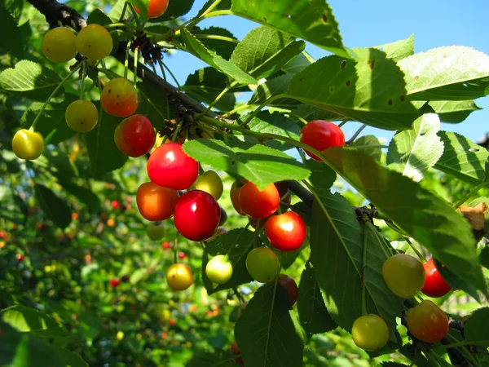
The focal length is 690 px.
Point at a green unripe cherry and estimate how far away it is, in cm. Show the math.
Pixel: (210, 183)
Edge pixels: (199, 176), (222, 192)
Span in pixels = √((222 − 199)² + (192 − 176)²) = 28 px
True span ≈ 1.1 cm
Distance = focal length × true span ÷ span in pixels = 690 × 1.1 ÷ 28 = 27.1 cm
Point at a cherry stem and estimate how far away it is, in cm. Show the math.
Pixel: (363, 269)
Edge pixels: (363, 315), (367, 219)
Span in pixels = √((367 − 363)² + (315 − 219)²) = 96 px
True span ≈ 3.8 cm
Distance = focal length × true span ÷ span in pixels = 690 × 3.8 ÷ 96 = 27.3 cm
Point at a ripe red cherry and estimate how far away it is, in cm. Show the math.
Pixel: (172, 167)
Edge pixels: (149, 156), (196, 178)
Span in pixels = √((196 − 149)² + (178 − 156)²) = 52 px
True span ≈ 1.9 cm
Distance = focal length × true span ÷ span in pixels = 690 × 1.9 ÷ 52 = 25.2 cm
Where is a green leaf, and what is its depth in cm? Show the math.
Pixel: (348, 261)
Edge pixels: (312, 171), (392, 341)
Span in pixels = √((392 − 312)² + (341 − 171)²) = 188 px
True span ≈ 7.6 cm
Distance = focal length × true span ÷ span in pixels = 690 × 7.6 ÷ 188 = 27.9 cm
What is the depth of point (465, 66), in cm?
27.9
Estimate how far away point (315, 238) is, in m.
0.284
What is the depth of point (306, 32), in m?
0.242
